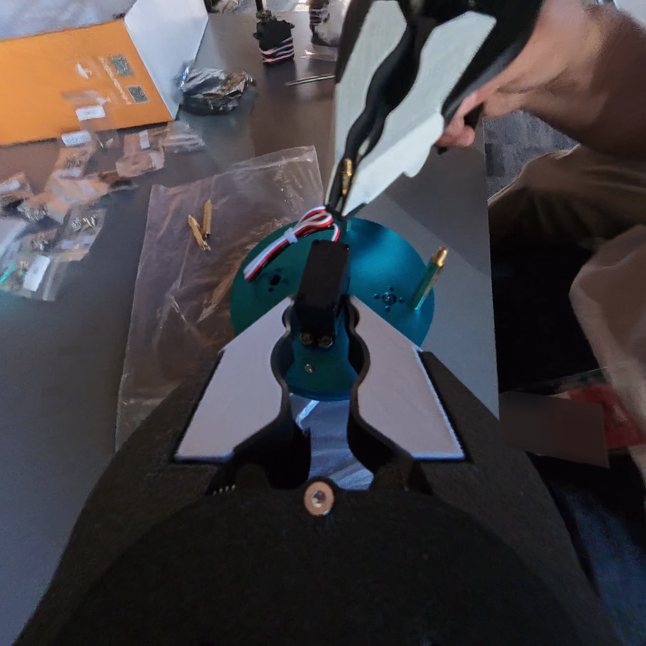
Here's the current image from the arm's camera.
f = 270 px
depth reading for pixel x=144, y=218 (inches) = 10
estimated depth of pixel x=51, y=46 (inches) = 11
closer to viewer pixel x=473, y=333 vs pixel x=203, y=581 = pixel x=203, y=581
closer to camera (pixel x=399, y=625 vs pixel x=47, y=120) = pixel x=399, y=625
